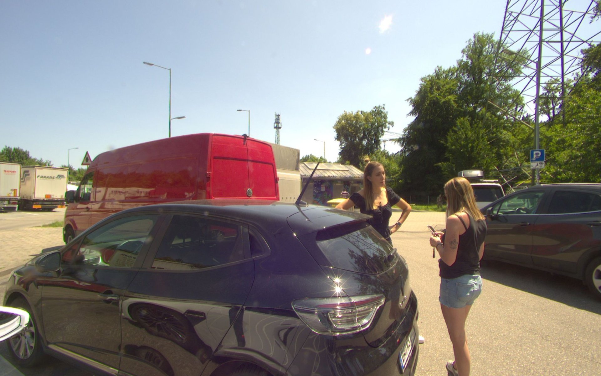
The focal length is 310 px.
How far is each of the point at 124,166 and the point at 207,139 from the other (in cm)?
276

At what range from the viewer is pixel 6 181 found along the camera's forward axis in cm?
2478

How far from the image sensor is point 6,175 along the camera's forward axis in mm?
24769

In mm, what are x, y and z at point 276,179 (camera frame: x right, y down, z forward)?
(-480, -282, 6180)

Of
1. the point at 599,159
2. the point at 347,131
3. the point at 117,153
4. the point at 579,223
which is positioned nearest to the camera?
the point at 579,223

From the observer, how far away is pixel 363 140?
208ft

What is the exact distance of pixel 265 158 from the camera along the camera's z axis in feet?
19.4

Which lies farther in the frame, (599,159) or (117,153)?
(599,159)

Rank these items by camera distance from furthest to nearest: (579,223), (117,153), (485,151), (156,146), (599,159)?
(485,151)
(599,159)
(117,153)
(156,146)
(579,223)

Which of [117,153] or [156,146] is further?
[117,153]

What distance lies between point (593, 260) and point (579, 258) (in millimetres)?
157

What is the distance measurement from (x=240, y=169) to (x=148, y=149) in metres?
2.07

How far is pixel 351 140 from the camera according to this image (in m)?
63.0

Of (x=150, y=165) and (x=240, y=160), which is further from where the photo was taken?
(x=150, y=165)

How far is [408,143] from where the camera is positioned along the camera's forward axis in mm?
51357

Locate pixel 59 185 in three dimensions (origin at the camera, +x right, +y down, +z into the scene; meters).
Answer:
(-22.45, -0.78, 28.55)

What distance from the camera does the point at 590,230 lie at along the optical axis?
4.43 m

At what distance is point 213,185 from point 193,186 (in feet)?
1.20

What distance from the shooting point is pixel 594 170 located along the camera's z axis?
13250mm

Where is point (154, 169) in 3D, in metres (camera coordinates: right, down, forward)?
(-2.76, -0.44, 5.77)

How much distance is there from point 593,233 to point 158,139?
282 inches

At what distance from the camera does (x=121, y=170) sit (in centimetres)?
657

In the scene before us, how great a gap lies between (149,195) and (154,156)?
2.34 feet
